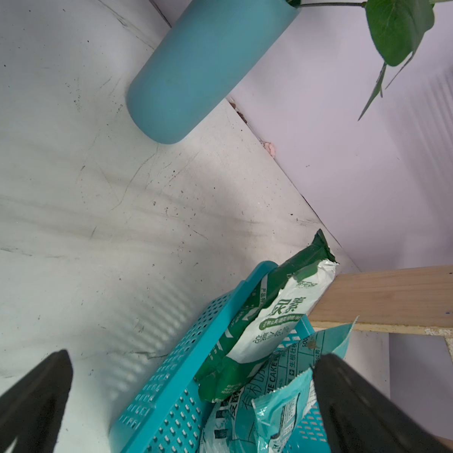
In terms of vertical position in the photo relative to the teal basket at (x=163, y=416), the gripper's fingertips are further up.
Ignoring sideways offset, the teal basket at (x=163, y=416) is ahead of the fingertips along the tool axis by 4.4 centimetres.
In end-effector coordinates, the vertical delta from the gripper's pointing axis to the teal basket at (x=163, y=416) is 11.4 centimetres down.
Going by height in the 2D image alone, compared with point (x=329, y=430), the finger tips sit higher.
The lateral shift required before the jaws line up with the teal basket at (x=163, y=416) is 2.4 centimetres to the left.
